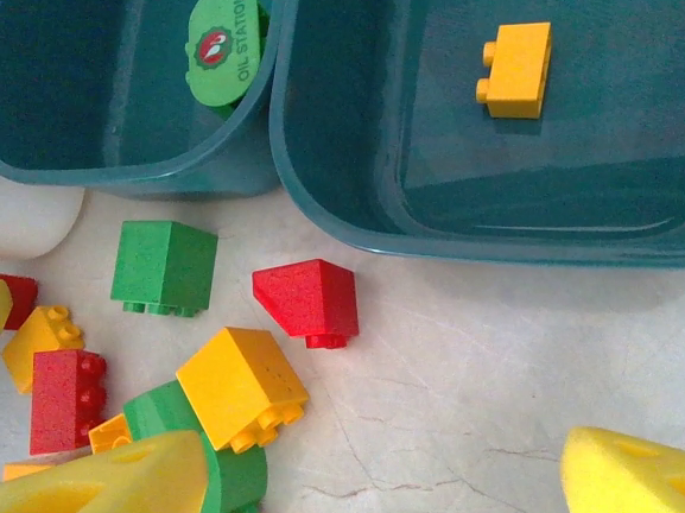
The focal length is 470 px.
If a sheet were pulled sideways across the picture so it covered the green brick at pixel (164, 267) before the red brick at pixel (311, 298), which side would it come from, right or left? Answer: left
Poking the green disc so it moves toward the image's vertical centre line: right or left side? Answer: left
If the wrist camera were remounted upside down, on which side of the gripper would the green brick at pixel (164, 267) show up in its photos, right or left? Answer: right
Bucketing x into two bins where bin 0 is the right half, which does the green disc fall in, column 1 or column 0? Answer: column 1
